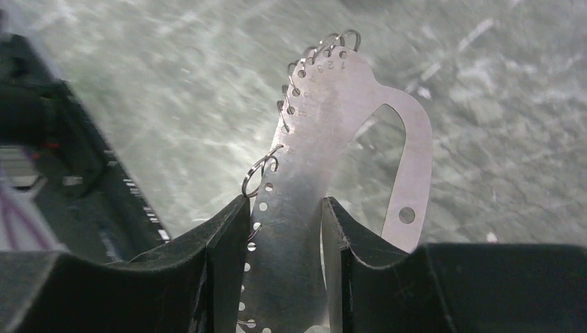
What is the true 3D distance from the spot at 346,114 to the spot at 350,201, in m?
I'd say 0.099 metres.
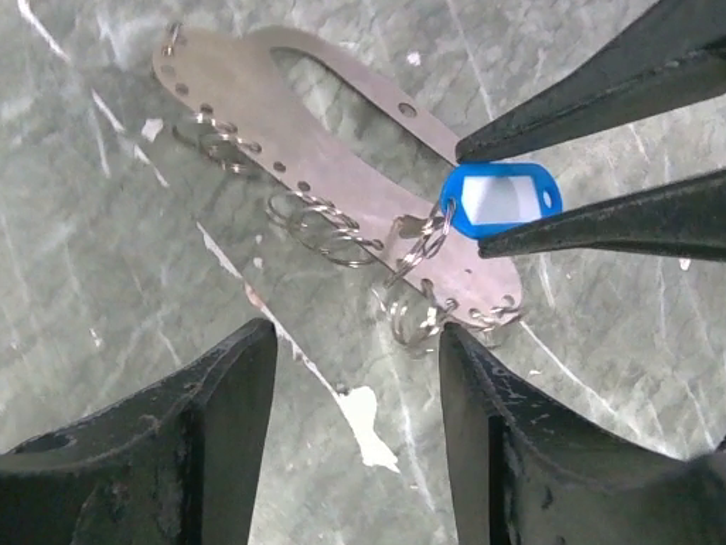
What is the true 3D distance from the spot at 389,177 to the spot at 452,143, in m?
I'd say 0.033 metres.
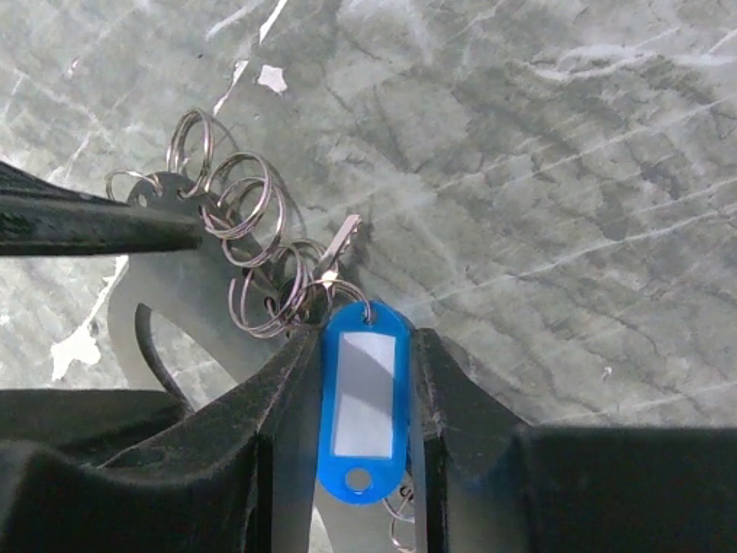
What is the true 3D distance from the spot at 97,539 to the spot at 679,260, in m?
I'd say 0.111 metres.
